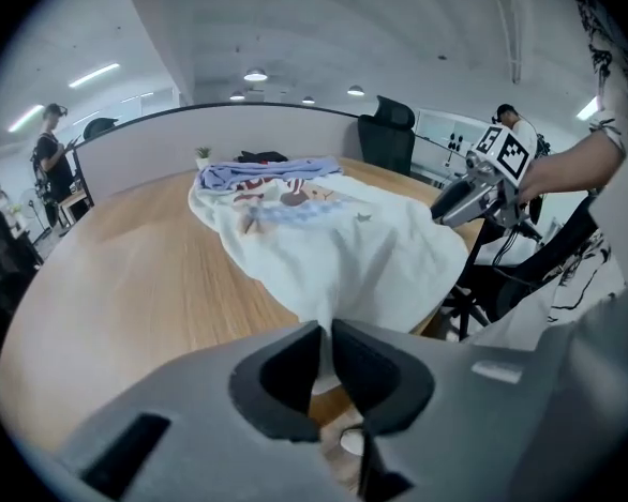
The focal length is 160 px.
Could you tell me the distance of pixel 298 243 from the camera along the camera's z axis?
15.9 cm

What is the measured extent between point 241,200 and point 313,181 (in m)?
0.202

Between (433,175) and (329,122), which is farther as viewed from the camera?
(433,175)

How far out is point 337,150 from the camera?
0.842 metres

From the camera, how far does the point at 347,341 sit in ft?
0.273

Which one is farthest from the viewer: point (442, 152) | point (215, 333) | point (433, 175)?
point (442, 152)

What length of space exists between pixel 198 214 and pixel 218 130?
536 millimetres

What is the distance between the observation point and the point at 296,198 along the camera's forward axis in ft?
0.956

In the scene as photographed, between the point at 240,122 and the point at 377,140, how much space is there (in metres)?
0.751

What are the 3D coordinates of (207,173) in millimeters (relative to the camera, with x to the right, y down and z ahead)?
(-212, -150, 270)

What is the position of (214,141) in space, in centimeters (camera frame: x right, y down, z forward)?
(-40.1, -43.2, 51.5)

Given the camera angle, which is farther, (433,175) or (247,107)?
(433,175)

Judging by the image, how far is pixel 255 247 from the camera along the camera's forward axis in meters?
0.163

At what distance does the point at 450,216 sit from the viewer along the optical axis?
204 mm

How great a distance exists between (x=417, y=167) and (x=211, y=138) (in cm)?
141.9

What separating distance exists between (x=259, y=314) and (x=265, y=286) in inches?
1.06

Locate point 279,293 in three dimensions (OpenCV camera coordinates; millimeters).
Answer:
(-28, 35, 129)

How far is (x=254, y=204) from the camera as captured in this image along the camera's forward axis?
0.787ft

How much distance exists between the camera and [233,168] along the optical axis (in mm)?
314

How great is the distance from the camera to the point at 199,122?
1.444 ft

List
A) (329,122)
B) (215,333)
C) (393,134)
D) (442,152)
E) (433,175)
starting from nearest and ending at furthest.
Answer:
(215,333) → (329,122) → (393,134) → (433,175) → (442,152)

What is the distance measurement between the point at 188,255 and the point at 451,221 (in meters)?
0.370
